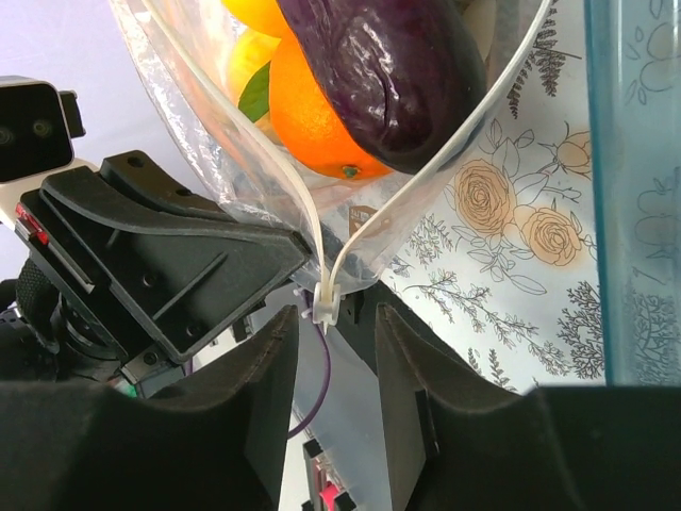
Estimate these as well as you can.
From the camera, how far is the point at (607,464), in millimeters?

30 millimeters.

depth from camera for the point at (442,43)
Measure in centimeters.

10.6 centimeters.

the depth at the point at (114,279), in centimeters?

18.1 centimeters.

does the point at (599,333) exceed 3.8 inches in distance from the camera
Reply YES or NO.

YES.

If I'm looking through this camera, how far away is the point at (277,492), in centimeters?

9.8 centimeters.

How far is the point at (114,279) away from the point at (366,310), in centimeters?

23.9 centimeters.

